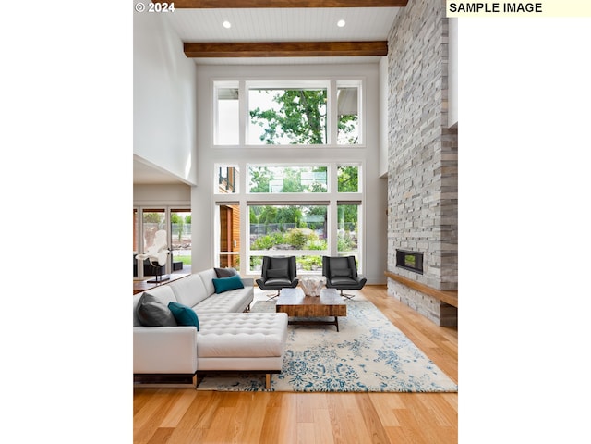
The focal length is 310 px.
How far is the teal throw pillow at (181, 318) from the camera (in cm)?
264.8
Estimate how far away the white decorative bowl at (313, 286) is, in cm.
440.6
